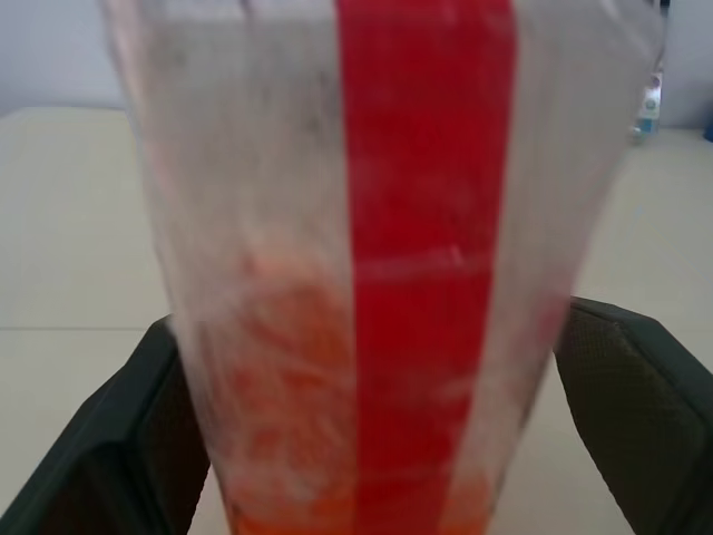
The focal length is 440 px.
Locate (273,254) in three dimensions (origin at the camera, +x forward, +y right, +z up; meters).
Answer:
(0.079, -0.015, 0.003)

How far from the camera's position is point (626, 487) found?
0.068 meters

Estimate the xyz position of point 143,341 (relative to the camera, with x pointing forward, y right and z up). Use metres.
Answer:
(0.068, -0.033, -0.011)

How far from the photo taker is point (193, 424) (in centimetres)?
6.6

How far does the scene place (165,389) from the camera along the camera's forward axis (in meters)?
0.061

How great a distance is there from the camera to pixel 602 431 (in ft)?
0.241

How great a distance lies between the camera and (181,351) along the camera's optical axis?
0.066m

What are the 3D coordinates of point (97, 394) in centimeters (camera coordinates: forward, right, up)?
(6.1, -3.7, -1.8)

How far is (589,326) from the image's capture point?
0.254ft

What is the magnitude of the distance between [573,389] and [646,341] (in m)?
0.019

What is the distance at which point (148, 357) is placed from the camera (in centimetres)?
6.5

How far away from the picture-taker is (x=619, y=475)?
6.9cm

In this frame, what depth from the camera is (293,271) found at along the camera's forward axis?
0.256 ft
